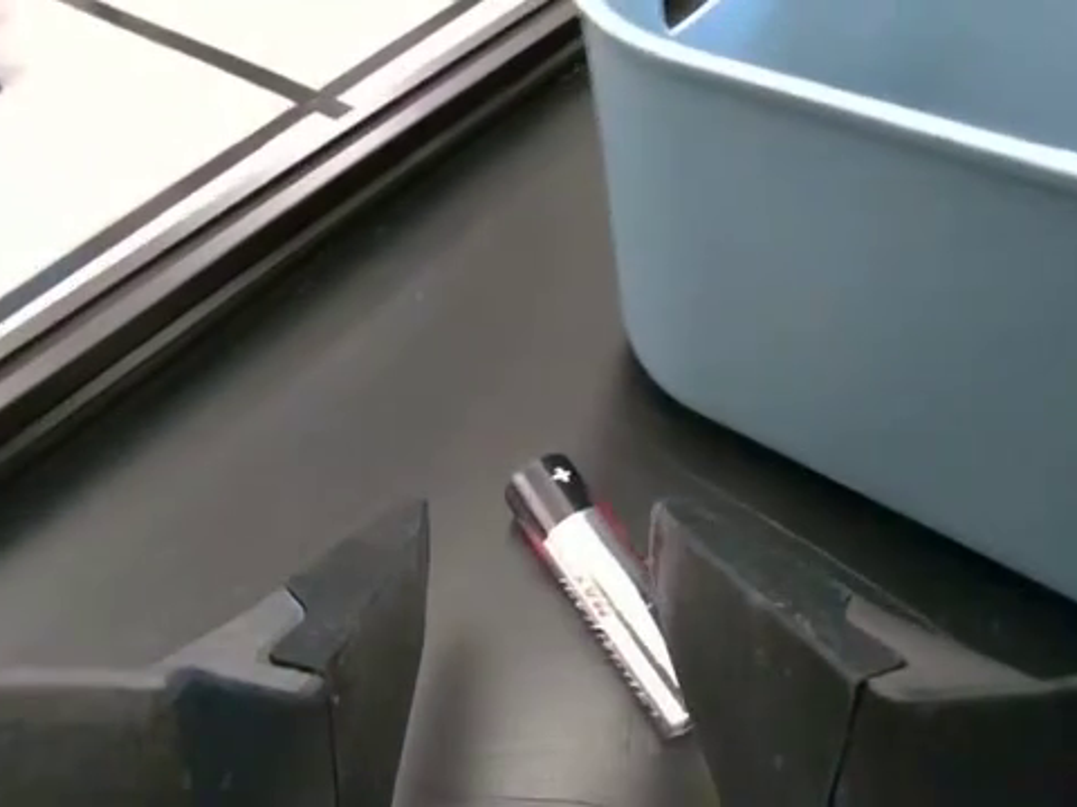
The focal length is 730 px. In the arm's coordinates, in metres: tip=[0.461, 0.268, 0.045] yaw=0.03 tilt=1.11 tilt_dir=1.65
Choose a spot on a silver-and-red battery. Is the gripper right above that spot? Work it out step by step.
Silver-and-red battery: at (600, 588)
Where the gripper would land: (547, 623)
Error right in the picture ≈ 0.009 m
Error up in the picture ≈ 0.002 m
Picture right, in the arm's axes = (cos(yaw), sin(yaw)) = (cos(0.03), sin(0.03)) = (1.000, 0.030)
Picture up, in the arm's axes = (-sin(yaw), cos(yaw)) = (-0.030, 1.000)
Move = error right · picture right + error up · picture up = 0.009 · (1.000, 0.030) + 0.002 · (-0.030, 1.000) = (0.009, 0.002) m
Target = tip + move = (0.461, 0.268) + (0.009, 0.002) = (0.470, 0.270) m
Distance to move = √(0.009² + 0.002²) = 0.009 m
Lined up (within 0.02 m)? 0.009 < 0.02, so yes
